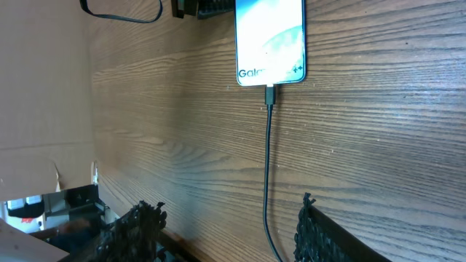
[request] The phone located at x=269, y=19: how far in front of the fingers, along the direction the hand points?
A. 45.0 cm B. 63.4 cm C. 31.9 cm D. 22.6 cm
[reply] D
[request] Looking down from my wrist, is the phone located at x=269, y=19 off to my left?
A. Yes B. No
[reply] B
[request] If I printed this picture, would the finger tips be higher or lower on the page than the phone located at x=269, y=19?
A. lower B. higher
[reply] A
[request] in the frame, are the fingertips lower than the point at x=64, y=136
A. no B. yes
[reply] B
